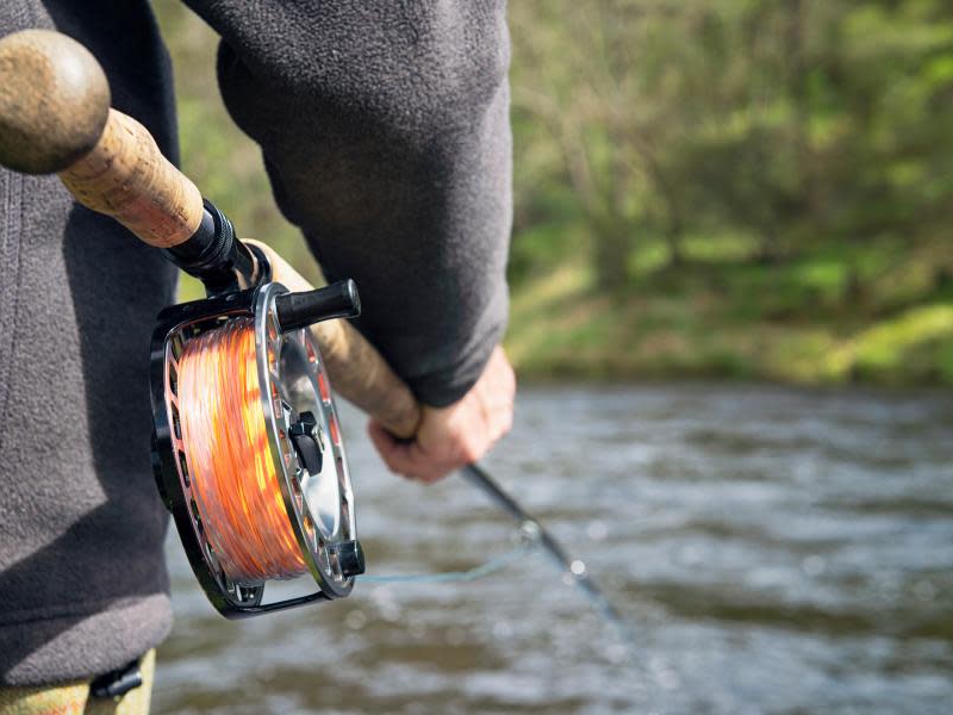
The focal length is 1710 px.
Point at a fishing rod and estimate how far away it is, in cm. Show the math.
Pixel: (218, 344)
Opposite edges: (13, 35), (614, 621)
Size in pixels = sqrt((614 - 13)^2 + (621 - 35)^2) = 839 px
Real size: about 35.6 cm
Depth = focal length * real size / size in pixels = 1710 * 35.6 / 839 = 72.6 cm
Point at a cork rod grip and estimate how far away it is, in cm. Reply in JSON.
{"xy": [134, 184], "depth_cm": 64.5}
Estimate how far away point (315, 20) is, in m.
0.698
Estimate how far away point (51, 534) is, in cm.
70.6
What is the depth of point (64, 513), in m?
0.710
